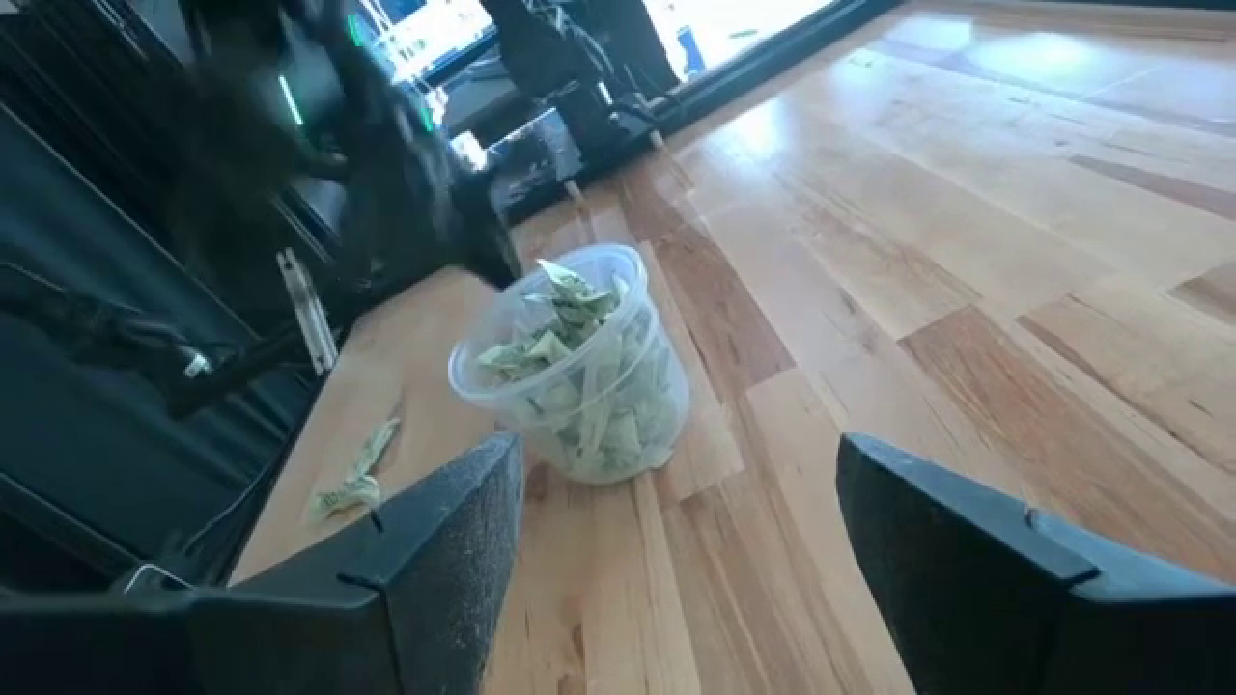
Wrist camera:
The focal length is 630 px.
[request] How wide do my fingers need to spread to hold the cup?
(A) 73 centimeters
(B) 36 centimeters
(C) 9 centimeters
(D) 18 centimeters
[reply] (C)
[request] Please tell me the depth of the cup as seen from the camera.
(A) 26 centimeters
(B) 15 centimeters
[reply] (A)
